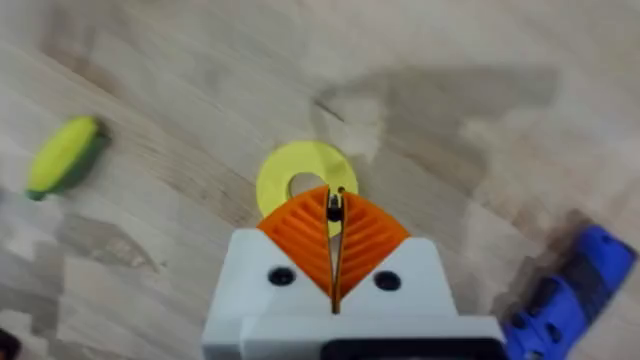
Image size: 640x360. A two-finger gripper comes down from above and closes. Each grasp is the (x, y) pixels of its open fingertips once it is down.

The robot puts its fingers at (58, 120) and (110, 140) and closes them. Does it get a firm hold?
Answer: Yes

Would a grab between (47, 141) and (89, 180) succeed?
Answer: Yes

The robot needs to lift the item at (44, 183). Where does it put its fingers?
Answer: [[37, 130], [96, 194]]

